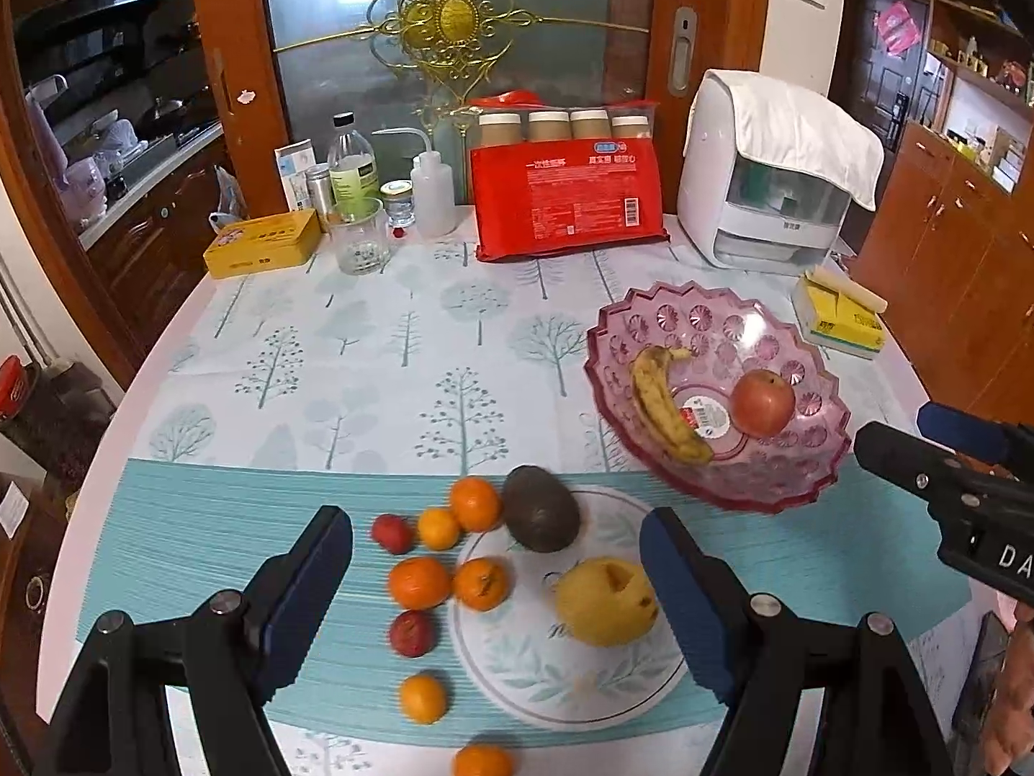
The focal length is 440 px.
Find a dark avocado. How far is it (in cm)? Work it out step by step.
Pixel: (538, 511)
Endpoints: (512, 536), (563, 485)
Span in pixels = sqrt((563 - 512)**2 + (536 - 485)**2) = 72 px
Actual span ~ 5.3 cm
Distance = focal length * actual span / span in pixels = 440 * 5.3 / 72 = 32.4 cm
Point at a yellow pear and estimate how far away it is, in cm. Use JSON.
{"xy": [607, 606], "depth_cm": 25.5}
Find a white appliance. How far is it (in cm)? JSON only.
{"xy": [775, 166], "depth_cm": 41.4}
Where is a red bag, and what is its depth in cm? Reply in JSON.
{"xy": [574, 192], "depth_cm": 53.5}
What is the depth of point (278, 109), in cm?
56.4
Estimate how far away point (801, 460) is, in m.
0.333
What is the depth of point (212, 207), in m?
1.486
